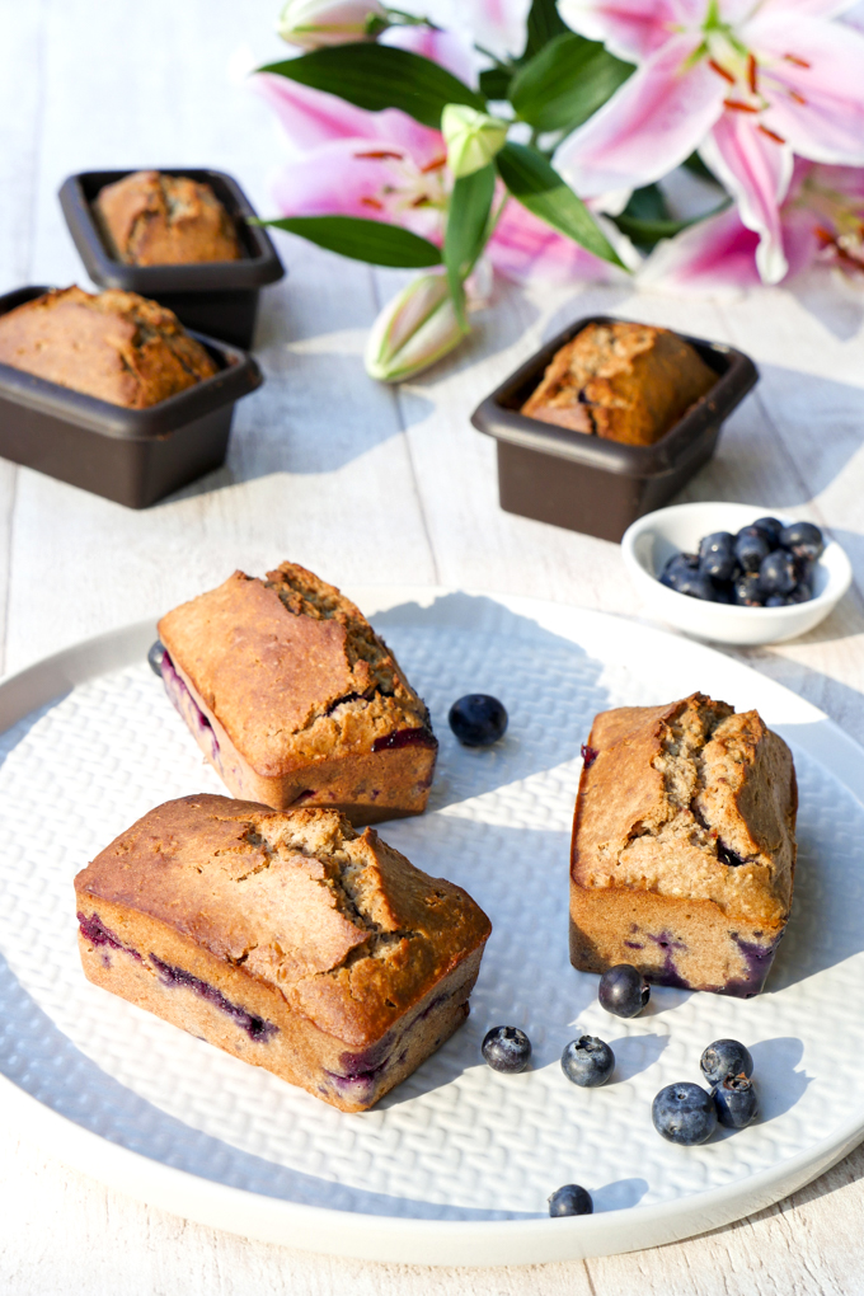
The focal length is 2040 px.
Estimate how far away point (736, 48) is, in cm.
71.7
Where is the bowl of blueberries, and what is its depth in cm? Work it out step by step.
Pixel: (735, 571)
Edges: (623, 555), (846, 588)
Span in pixels = sqrt((846 - 623)**2 + (588 - 555)**2) = 225 px
True span ~ 7.0 cm
Depth = focal length * true span / span in pixels = 2040 * 7.0 / 225 = 63.5 cm
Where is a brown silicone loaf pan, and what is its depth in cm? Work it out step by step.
Pixel: (601, 463)
Edges: (497, 473), (756, 380)
Span in pixels = sqrt((756 - 497)**2 + (473 - 380)**2) = 275 px
True span ~ 9.1 cm
Depth = focal length * true span / span in pixels = 2040 * 9.1 / 275 = 67.5 cm
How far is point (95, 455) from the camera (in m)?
0.676
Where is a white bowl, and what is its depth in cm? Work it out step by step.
Pixel: (724, 618)
Edges: (620, 544), (831, 609)
Span in pixels = sqrt((831 - 620)**2 + (609 - 544)**2) = 221 px
True span ~ 6.8 cm
Depth = focal length * true span / span in pixels = 2040 * 6.8 / 221 = 62.8 cm
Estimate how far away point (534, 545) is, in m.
0.688
